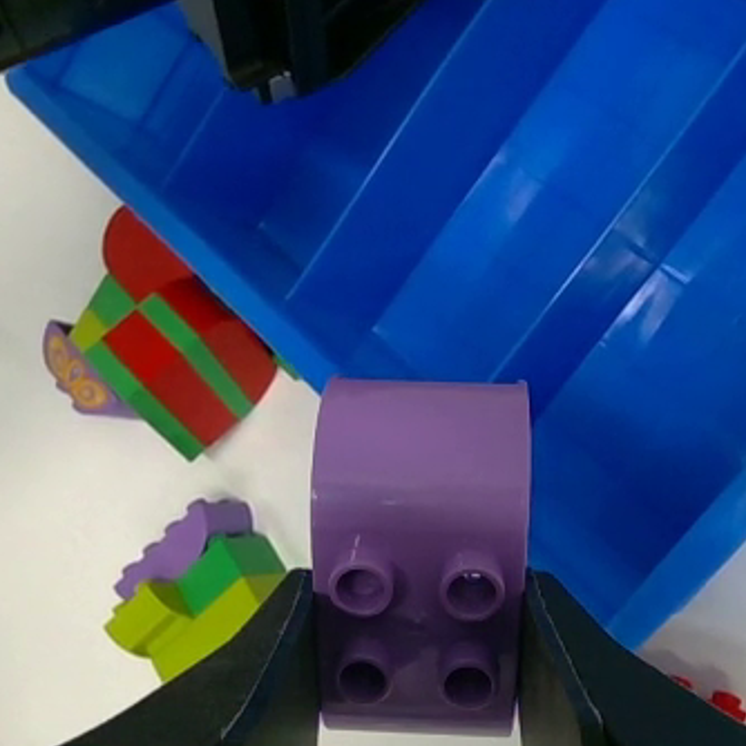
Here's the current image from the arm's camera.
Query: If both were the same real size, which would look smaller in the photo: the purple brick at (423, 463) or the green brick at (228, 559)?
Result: The green brick.
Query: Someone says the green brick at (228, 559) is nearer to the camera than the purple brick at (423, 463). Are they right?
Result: No.
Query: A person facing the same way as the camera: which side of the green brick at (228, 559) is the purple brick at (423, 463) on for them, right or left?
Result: Right.
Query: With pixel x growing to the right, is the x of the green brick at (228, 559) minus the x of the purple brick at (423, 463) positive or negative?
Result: Negative.
